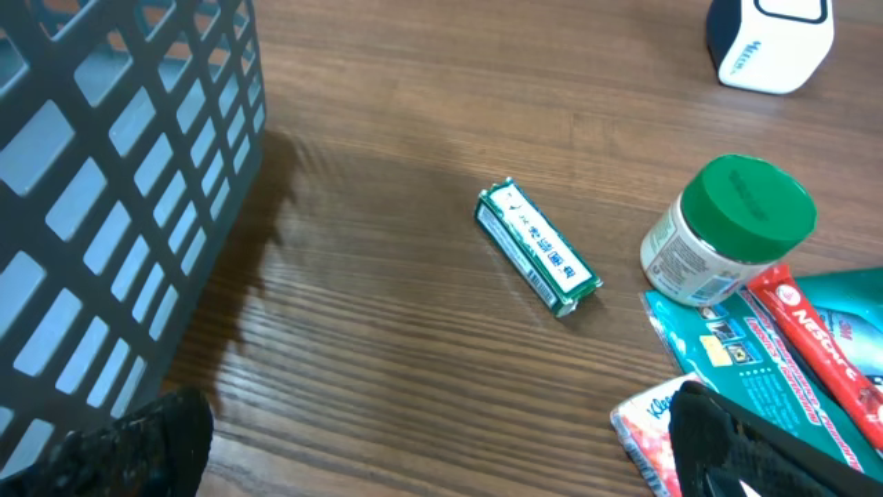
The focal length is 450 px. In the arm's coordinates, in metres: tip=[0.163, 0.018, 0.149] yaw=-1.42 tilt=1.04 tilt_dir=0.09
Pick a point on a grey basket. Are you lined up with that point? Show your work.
Grey basket: at (133, 109)
Spot straight below the gripper: (409, 486)
Gap right in the picture ~ -0.111 m
Gap up in the picture ~ 0.104 m
Picture right, in the arm's axes = (cos(yaw), sin(yaw)) = (cos(-1.42), sin(-1.42)) = (0.150, -0.989)
Picture up, in the arm's axes = (-sin(yaw), cos(yaw)) = (0.989, 0.150)
Move = gap right * picture right + gap up * picture up = -0.111 * (0.150, -0.989) + 0.104 * (0.989, 0.150) = (0.086, 0.125) m
Target = tip + move = (0.163, 0.018) + (0.086, 0.125) = (0.249, 0.143) m
Distance to move = sqrt(0.086**2 + 0.125**2) = 0.152 m
Lined up (within 0.02 m)? 0.152 >= 0.02, so no
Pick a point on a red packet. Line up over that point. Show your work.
Red packet: at (774, 287)
Spot straight below the gripper: (409, 486)
Gap right in the picture ~ 0.243 m
Gap up in the picture ~ 0.122 m
Picture right, in the arm's axes = (cos(yaw), sin(yaw)) = (cos(-1.42), sin(-1.42)) = (0.150, -0.989)
Picture up, in the arm's axes = (-sin(yaw), cos(yaw)) = (0.989, 0.150)
Move = gap right * picture right + gap up * picture up = 0.243 * (0.150, -0.989) + 0.122 * (0.989, 0.150) = (0.157, -0.222) m
Target = tip + move = (0.163, 0.018) + (0.157, -0.222) = (0.320, -0.204) m
Distance to move = sqrt(0.157**2 + (-0.222)**2) = 0.272 m
Lined up already (within 0.02 m)? 0.272 >= 0.02, so no
